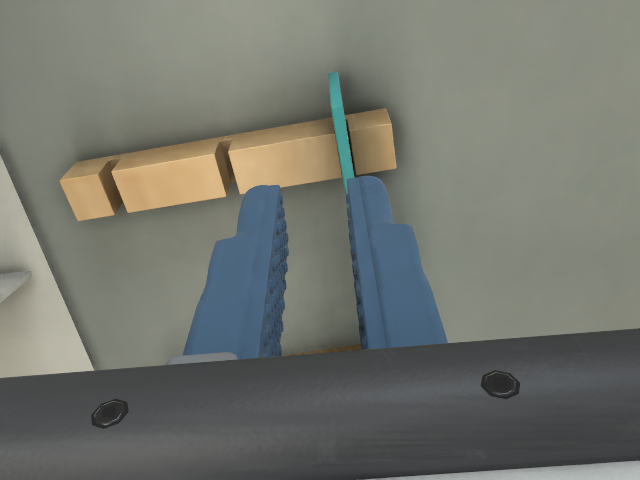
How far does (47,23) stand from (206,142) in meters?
0.08

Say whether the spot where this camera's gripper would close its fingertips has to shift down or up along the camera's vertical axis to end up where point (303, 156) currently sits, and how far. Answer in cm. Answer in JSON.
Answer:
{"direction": "up", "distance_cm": 2.6}

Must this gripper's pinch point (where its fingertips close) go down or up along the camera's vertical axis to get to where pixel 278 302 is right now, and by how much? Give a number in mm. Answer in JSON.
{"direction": "down", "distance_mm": 23}

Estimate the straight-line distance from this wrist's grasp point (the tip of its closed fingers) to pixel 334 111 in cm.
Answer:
4.2

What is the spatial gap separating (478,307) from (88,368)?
0.712 ft

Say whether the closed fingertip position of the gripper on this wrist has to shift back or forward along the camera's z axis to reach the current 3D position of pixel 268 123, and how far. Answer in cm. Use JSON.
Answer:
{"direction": "forward", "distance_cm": 7.6}

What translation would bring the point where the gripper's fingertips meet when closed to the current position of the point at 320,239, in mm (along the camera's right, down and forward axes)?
(1, 8, 106)

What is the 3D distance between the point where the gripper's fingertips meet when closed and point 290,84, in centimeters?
8.8

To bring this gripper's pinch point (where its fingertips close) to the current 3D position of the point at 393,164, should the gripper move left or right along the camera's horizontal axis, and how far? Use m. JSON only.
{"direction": "right", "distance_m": 0.032}

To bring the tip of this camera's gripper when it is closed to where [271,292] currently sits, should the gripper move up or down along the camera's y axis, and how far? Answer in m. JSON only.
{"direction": "down", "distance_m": 0.020}

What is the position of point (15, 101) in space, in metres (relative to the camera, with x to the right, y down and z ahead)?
(-0.129, -0.059, 0.233)

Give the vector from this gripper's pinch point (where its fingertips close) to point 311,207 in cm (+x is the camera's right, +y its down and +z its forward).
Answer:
(-0.3, -0.7, 9.7)

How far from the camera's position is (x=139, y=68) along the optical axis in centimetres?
22.7

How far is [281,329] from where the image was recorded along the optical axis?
130mm

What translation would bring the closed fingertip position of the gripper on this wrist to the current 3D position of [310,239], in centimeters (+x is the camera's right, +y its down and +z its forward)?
(-0.4, 0.8, 10.6)

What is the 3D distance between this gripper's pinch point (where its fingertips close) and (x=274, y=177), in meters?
0.07

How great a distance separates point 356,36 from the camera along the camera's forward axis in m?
0.22

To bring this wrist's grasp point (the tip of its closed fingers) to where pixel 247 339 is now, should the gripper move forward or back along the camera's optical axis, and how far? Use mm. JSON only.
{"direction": "back", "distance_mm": 62}

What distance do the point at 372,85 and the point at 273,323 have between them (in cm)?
14.6

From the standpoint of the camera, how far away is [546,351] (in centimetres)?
7.4
